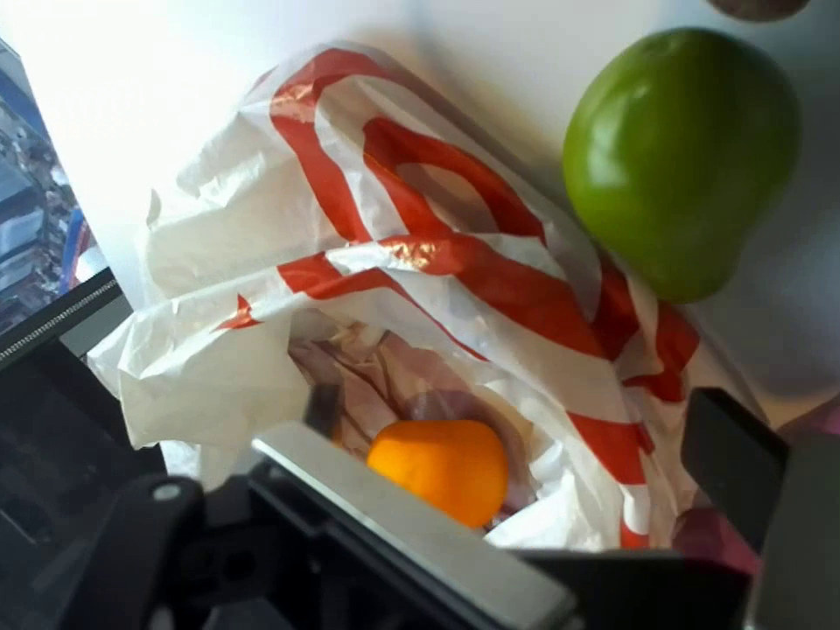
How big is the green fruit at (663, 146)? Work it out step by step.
Real size ≈ 6.3 cm
Opposite edges: (582, 98), (766, 208)
Size in pixels = sqrt((766 - 582)^2 + (208 - 98)^2) = 214 px
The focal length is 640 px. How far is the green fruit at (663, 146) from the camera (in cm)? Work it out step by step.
Depth = focal length * real size / size in pixels = 640 * 6.3 / 214 = 18.8 cm
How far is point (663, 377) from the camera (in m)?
0.255
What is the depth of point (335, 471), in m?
0.106
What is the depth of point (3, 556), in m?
0.920
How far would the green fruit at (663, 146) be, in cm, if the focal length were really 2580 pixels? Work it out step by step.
Depth = focal length * real size / size in pixels = 2580 * 6.3 / 214 = 76.0 cm
